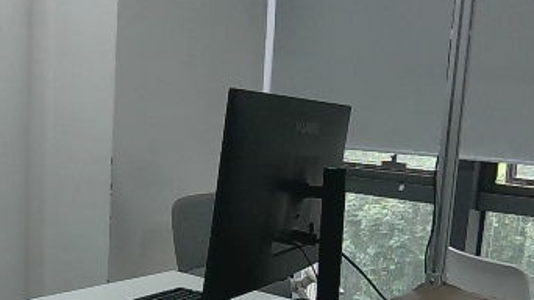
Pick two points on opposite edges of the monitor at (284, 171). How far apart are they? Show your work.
Actual span ≈ 31.2 cm
Edges: (272, 282), (293, 97)
Apparent span = √((293 - 272)² + (282 - 97)²) = 186 px
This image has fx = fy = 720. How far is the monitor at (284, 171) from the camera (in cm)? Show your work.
Depth = focal length · actual span / apparent span = 720 · 31.2 / 186 = 120.8 cm
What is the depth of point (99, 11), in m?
2.307
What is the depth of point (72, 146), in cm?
242.9
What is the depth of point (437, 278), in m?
1.428
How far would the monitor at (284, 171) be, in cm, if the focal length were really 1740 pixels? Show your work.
Depth = focal length · actual span / apparent span = 1740 · 31.2 / 186 = 291.9 cm
